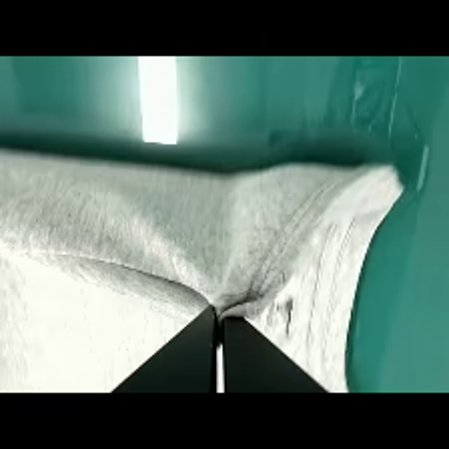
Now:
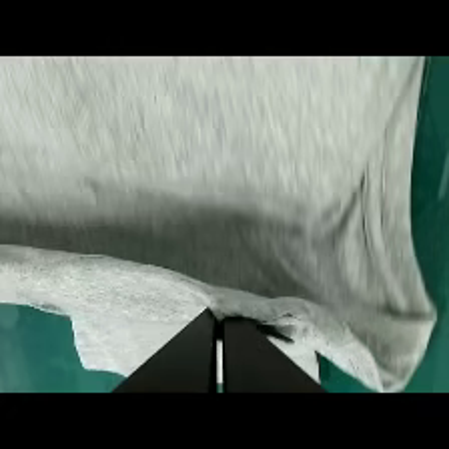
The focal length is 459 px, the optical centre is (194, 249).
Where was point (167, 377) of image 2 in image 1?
on the gripper
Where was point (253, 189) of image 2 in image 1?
hidden
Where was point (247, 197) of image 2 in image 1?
hidden
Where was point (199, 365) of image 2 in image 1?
on the gripper
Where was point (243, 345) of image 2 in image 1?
on the gripper
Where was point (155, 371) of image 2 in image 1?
on the gripper
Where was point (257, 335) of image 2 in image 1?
on the gripper
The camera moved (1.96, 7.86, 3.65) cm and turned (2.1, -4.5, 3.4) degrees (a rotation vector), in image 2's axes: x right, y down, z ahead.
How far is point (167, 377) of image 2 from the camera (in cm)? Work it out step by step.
Match in image 1: it moves with the camera, so can't triangulate
Depth by eye: about 11.0 cm
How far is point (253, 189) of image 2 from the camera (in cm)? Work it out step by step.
Match in image 1: hidden, so can't triangulate
Depth by eye: about 21.7 cm
